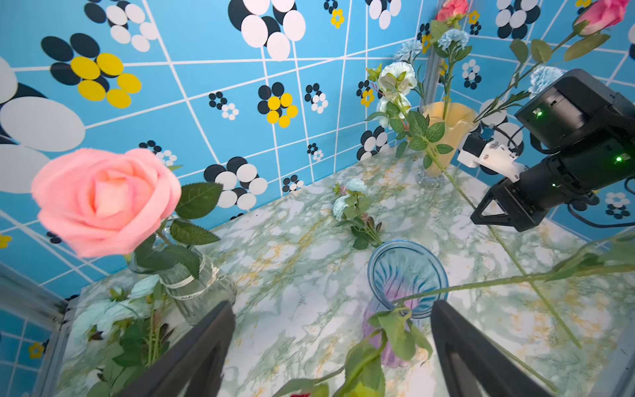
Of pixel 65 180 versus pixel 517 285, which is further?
pixel 517 285

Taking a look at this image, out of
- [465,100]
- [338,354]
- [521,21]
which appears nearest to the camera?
[338,354]

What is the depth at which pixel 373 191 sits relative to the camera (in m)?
0.742

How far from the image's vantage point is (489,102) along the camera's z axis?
70.0 centimetres

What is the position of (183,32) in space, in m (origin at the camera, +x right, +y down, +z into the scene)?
(-0.273, -0.270, 0.415)

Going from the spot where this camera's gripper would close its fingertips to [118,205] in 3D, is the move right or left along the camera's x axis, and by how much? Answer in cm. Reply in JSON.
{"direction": "left", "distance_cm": 12.6}

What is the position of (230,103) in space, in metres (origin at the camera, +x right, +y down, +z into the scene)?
(-0.231, -0.184, 0.523)

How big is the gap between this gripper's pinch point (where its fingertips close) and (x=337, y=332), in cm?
41.6

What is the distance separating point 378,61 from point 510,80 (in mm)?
369

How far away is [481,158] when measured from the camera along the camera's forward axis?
35.1 cm

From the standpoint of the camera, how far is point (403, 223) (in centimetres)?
63.7

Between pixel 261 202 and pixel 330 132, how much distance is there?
315mm

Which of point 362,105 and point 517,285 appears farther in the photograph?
point 362,105

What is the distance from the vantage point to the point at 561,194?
27.7 centimetres

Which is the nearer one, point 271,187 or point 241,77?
point 241,77

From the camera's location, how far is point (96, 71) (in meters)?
0.384

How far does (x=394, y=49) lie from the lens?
689 millimetres

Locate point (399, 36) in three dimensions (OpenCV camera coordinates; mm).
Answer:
(217, -427, 675)

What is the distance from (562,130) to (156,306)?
29.03 inches

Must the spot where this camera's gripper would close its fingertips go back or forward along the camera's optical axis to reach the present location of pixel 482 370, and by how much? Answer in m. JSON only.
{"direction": "back", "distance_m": 0.035}

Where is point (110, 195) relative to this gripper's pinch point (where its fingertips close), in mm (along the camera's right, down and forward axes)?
(-129, -46, 36)

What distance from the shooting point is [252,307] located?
490mm

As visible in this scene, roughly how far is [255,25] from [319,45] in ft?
0.535

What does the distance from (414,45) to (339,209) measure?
46.9cm

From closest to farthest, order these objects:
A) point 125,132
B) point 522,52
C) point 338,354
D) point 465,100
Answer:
point 338,354, point 125,132, point 522,52, point 465,100

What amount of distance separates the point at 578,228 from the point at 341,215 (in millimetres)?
652

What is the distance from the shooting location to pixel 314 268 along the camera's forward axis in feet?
1.803
